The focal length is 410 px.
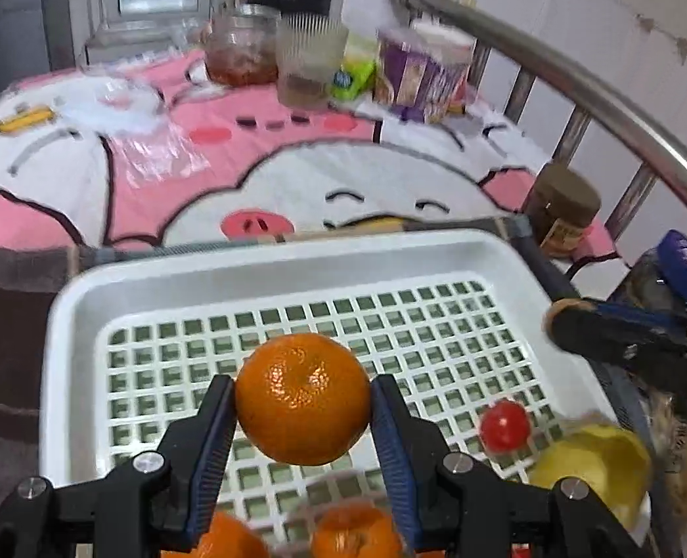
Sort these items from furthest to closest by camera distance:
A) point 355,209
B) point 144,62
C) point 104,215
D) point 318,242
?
point 144,62 → point 355,209 → point 104,215 → point 318,242

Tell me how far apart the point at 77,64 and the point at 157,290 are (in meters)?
2.654

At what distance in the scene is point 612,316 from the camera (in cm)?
13.5

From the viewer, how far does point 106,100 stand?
41.4 cm

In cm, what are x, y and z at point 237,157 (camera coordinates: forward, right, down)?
(37.1, -10.1, -11.8)

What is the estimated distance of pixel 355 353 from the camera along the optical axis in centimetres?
23.5

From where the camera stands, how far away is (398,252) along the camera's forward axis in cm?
26.8

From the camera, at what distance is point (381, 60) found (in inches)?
18.21

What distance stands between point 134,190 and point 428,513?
0.340 metres

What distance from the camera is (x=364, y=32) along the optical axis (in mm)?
955

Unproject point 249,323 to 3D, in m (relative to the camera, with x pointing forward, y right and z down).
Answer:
(0.233, -0.055, 0.026)

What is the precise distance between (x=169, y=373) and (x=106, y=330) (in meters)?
0.051

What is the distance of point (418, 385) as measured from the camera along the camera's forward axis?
22.8 centimetres

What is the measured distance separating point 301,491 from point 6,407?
178 mm

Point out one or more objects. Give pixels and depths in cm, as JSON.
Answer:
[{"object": "yellow pear", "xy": [594, 459], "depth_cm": 15.0}, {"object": "tray", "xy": [64, 329], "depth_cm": 17.7}]

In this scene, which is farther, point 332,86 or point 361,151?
point 332,86

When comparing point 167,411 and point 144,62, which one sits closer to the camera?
point 167,411

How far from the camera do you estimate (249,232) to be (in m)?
0.307
